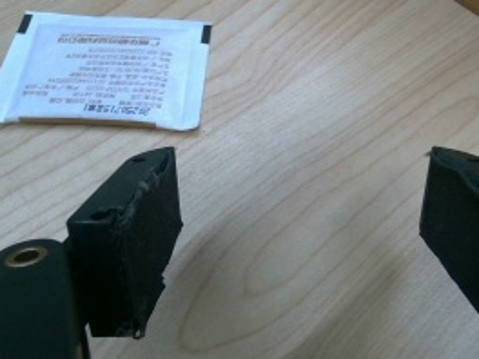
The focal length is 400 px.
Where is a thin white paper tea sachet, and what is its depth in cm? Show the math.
Position in the image: (93, 69)
Endpoints: (2, 67), (204, 75)
Size in the image = sqrt((204 - 2)^2 + (75 - 67)^2) = 202 px
True size: about 7.0 cm
Depth = focal length * true size / size in the image = 400 * 7.0 / 202 = 13.9 cm
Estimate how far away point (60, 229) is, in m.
0.113
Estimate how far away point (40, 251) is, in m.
0.067
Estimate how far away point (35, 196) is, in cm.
11.7
